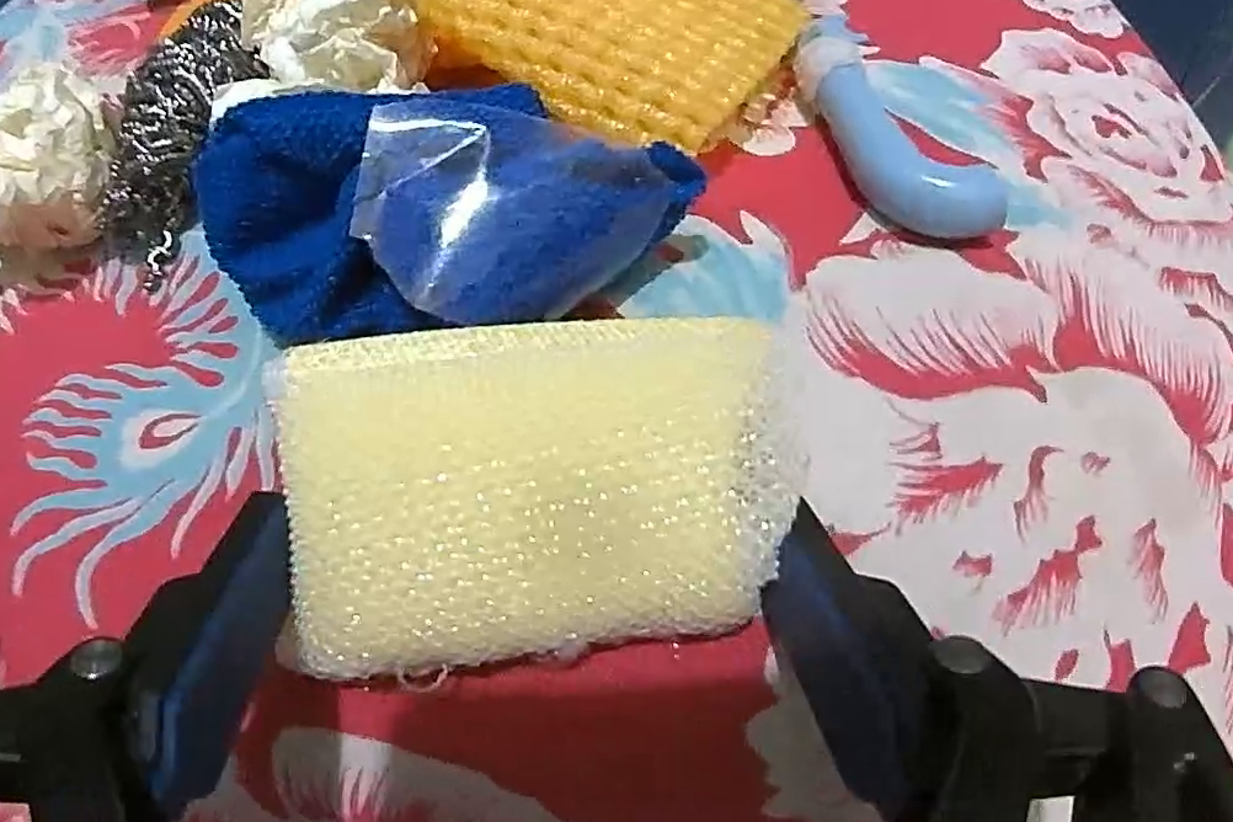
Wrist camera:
Which one is more in the foreground, the pale yellow sponge or the light blue handle?
the pale yellow sponge
Would a ruler show the pale yellow sponge as wider than 7 cm? Reply YES or NO.
NO
How much distance lies between the light blue handle at (908,154) and the pale yellow sponge at (523,474), point to point? Measure in centimetres. Roughly is fine.
11 cm
